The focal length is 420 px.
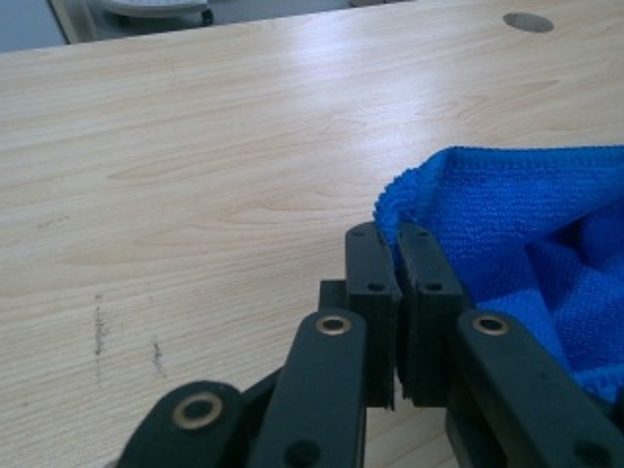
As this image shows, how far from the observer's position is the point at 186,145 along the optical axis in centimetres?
26.1

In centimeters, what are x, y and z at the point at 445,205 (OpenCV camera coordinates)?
(4.3, -0.9, 13.2)

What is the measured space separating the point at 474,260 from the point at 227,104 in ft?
0.695

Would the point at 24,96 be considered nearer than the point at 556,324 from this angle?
No

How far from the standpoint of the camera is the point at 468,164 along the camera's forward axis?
129 mm

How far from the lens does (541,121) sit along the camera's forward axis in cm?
28.0

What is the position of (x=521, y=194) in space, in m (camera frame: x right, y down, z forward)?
(0.066, -0.013, 0.129)

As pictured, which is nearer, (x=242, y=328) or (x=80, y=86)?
(x=242, y=328)

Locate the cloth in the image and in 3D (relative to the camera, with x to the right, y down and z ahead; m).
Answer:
(615, 223), at (0.136, -0.005, 0.179)

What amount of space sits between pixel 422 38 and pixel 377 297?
0.353 meters

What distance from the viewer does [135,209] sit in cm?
22.3

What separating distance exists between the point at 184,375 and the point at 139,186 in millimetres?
116

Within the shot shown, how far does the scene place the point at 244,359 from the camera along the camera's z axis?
0.548ft

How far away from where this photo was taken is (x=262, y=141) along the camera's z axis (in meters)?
0.263

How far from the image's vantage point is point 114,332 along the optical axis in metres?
0.176

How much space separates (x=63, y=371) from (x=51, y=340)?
16 millimetres

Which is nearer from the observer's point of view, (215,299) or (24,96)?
(215,299)

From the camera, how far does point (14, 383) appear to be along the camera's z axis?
0.532 feet
